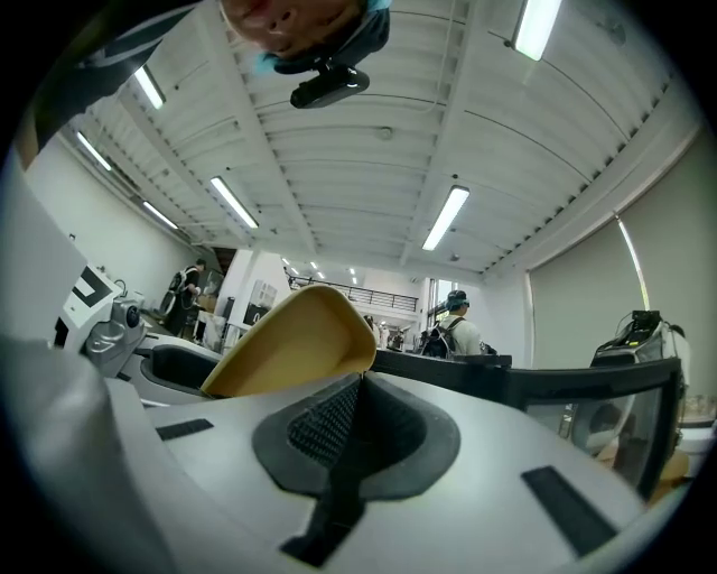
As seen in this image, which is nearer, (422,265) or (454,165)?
(454,165)

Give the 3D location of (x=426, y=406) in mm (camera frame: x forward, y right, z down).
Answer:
(63, 28, 54)

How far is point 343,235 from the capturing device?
11.221 feet

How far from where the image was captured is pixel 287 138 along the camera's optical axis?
5.407 feet

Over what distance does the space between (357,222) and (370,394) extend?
123.53 inches

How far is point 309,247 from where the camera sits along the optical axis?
3761 millimetres

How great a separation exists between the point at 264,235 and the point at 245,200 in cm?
115.7

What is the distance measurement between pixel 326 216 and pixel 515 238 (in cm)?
339.2

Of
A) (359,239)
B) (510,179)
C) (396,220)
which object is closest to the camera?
(510,179)

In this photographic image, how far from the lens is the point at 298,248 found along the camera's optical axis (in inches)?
154.12

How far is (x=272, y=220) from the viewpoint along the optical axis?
3.286 m

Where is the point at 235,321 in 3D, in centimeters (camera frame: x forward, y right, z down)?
(321.9, -281.1, 86.2)

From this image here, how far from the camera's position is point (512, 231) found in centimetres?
220.8

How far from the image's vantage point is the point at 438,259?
3491 millimetres

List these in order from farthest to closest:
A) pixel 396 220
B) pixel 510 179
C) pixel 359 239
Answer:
pixel 359 239 → pixel 396 220 → pixel 510 179

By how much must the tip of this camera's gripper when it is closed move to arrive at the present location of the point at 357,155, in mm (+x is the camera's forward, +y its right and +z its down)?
(1695, -57, -1597)

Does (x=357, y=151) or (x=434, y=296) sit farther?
(x=434, y=296)

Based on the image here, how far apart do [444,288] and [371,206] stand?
2.741 m

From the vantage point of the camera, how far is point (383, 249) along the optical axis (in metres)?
3.607

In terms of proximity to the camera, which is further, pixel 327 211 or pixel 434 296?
pixel 434 296

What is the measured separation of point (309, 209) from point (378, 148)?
5.468ft

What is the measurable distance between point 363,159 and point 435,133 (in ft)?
2.913

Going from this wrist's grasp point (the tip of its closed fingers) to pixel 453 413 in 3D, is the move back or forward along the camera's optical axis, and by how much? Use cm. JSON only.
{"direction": "back", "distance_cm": 5.2}

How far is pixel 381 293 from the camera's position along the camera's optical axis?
435.1 centimetres

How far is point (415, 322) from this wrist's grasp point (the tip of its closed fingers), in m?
4.443

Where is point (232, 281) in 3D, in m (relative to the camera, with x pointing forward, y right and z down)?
(3.908, -3.480, -0.006)

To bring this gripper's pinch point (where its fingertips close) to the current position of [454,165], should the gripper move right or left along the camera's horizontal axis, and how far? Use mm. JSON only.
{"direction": "right", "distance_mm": 1066}
